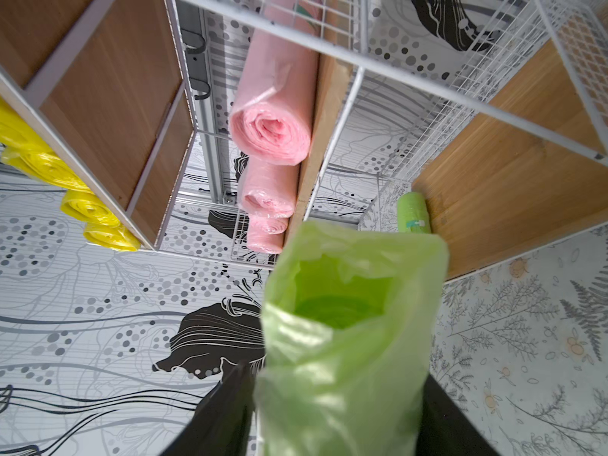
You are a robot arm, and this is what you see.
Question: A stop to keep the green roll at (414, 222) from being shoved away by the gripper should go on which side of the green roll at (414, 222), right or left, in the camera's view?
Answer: Right.

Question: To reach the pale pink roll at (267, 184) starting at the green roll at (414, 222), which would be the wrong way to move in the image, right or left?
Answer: Right.

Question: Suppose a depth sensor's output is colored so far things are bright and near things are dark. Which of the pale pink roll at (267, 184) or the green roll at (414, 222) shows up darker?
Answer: The pale pink roll.

